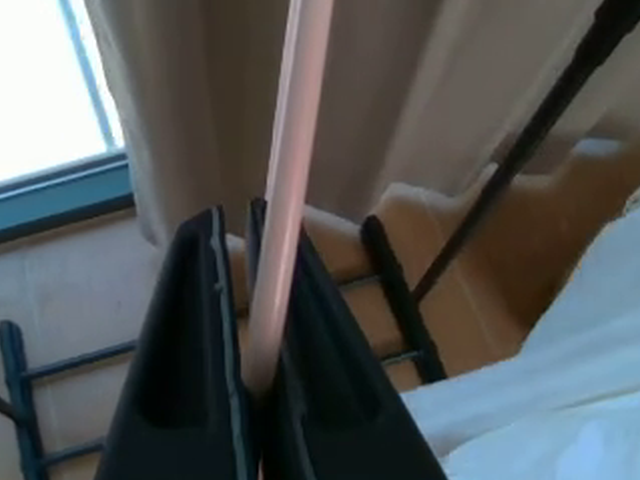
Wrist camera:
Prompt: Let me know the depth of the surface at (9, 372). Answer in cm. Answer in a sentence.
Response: From the viewpoint of this photo, the surface at (9, 372) is 113.2 cm away.

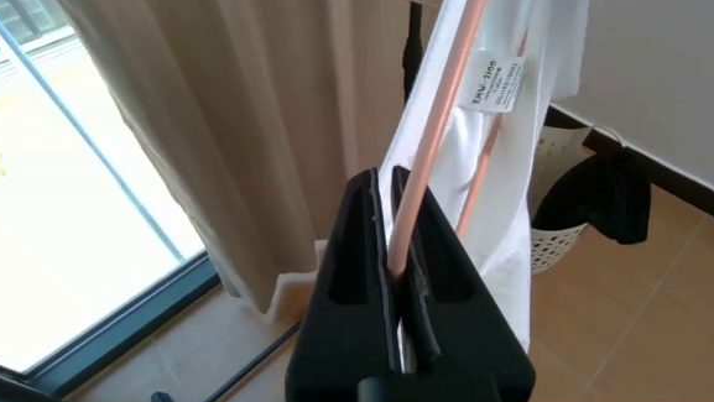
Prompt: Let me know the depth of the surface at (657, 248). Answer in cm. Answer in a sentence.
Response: From the viewpoint of this photo, the surface at (657, 248) is 127.3 cm away.

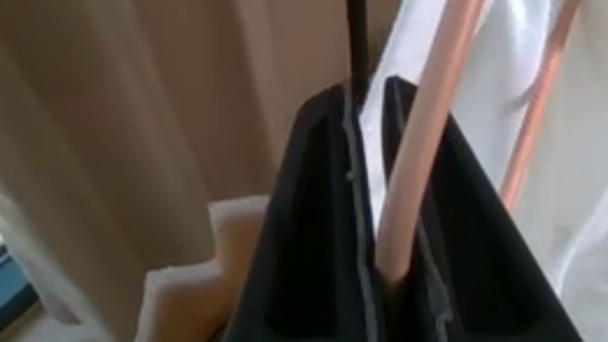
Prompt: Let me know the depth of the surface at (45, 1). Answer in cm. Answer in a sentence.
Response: From the viewpoint of this photo, the surface at (45, 1) is 79.7 cm away.

